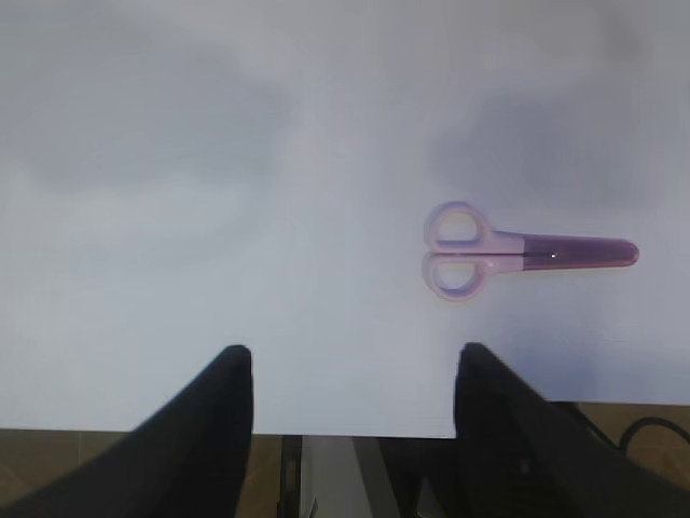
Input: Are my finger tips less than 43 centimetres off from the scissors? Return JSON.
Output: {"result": true}
